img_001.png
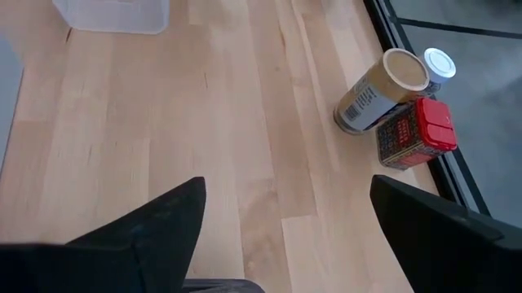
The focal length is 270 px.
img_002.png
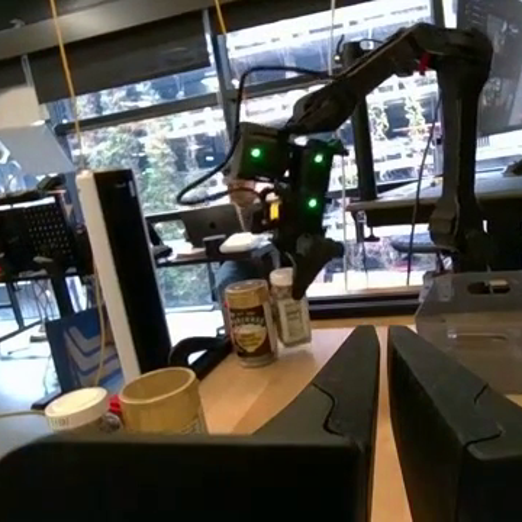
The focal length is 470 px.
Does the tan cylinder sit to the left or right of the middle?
left
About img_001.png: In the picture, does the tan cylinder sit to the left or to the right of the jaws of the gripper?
right
